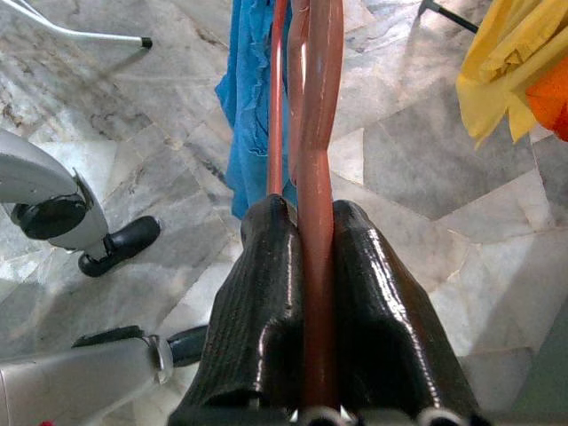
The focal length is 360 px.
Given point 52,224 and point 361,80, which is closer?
point 52,224

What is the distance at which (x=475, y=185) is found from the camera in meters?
0.89

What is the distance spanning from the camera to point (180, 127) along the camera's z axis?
0.91 metres

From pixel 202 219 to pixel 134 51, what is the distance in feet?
1.75

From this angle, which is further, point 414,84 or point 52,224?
point 414,84

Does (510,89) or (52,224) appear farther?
(510,89)

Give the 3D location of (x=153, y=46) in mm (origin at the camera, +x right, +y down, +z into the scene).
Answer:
(-355, -454, 988)

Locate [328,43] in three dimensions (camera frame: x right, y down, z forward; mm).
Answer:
(11, -39, 84)

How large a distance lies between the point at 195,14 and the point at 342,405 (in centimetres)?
116.4

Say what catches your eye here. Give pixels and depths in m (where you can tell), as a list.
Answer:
- marble floor (134, 133): 0.898 m
- pink-red hanger (319, 106)
- blue cloth (253, 98)

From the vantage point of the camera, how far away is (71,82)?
947 millimetres

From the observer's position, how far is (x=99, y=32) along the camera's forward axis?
1.00m

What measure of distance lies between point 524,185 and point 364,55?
21.10 inches

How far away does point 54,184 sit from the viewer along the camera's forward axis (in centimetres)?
44.3

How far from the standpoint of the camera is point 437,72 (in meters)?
0.98

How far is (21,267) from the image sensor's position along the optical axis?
0.78 metres

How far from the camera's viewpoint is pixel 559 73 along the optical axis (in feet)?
1.65

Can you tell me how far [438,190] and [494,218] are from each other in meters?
0.15
